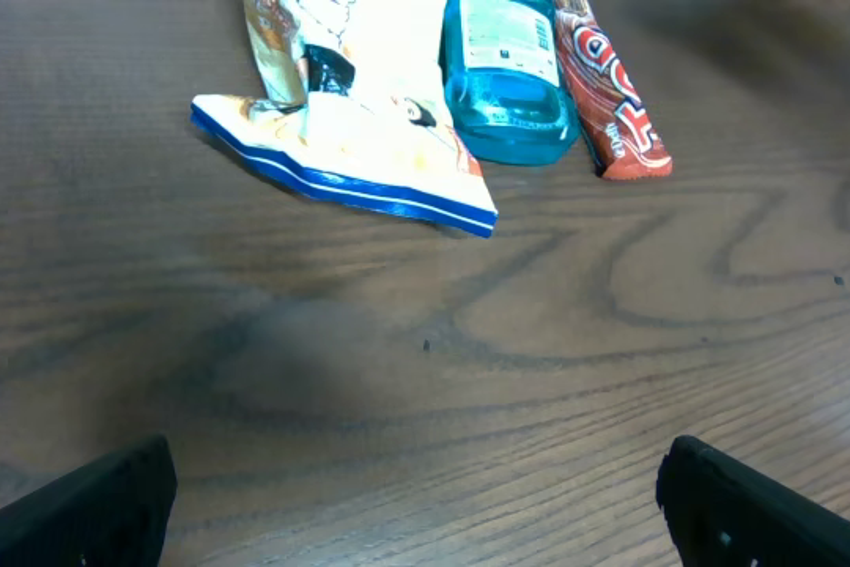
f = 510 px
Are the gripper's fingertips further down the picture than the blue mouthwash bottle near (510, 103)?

Yes.

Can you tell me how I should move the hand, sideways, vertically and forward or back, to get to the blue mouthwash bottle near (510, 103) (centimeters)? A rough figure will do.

Right: 5 centimeters, up: 4 centimeters, forward: 21 centimeters.

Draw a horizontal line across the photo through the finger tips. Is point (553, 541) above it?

No.

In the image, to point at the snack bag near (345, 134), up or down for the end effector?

Up.

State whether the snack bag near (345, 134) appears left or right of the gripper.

Left.

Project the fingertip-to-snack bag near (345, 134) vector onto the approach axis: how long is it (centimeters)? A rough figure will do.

~15 centimeters.

